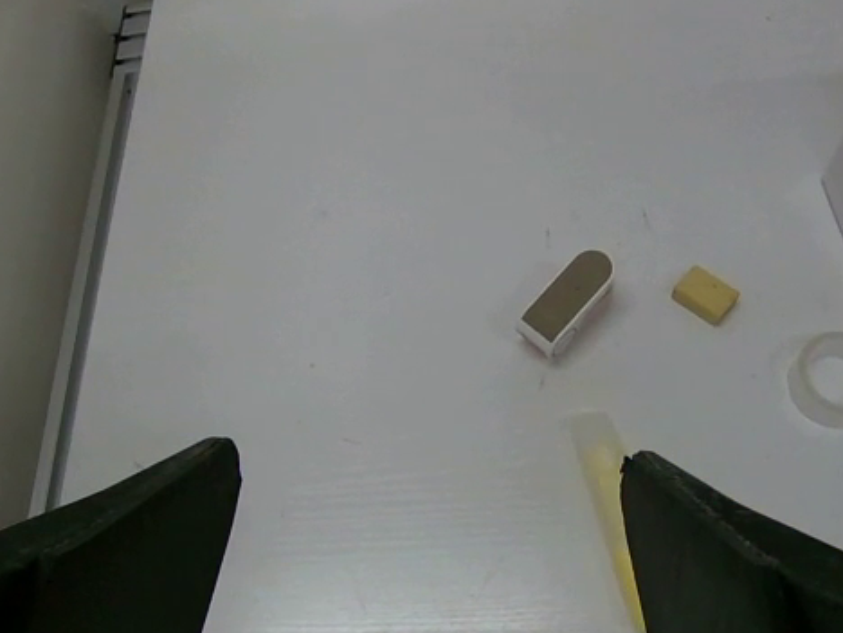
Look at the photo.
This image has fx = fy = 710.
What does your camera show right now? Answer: It shows a few small objects on the right side of a white tabletop, seen between two dark gripper fingers.
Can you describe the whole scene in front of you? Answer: I'm looking down at a white surface, with my two dark gripper fingers at the bottom corners of the view. On the right side there are a small white object with a brownish top, a small yellow block, a whitish ring and a long, pale yellow item partly hidden by my right finger. The left part of the surface is mostly empty, with a metallic-looking strip along its edge.
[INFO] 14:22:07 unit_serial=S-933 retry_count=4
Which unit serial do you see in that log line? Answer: The unit serial in the log line is S-933.
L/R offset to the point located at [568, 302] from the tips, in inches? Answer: right 2.7
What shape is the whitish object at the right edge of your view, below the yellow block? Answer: A ring
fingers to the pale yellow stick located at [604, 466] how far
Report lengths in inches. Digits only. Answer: 10.2
